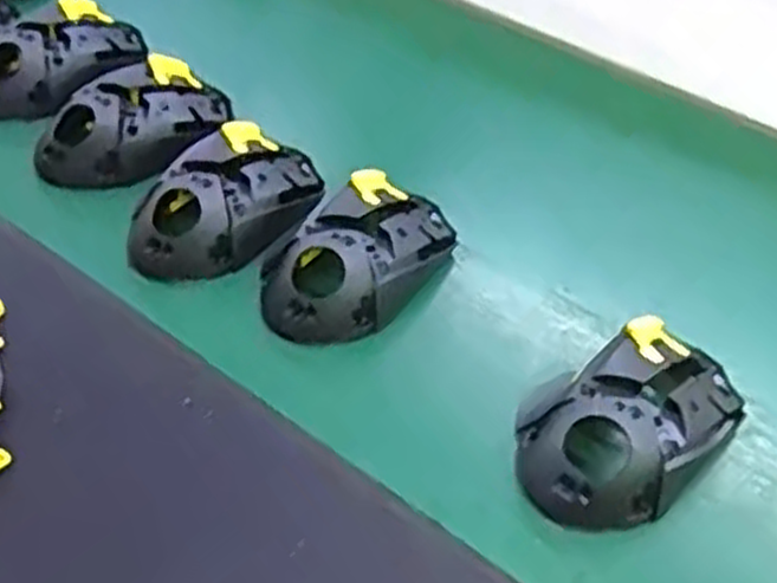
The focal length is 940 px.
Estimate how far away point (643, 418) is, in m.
0.384
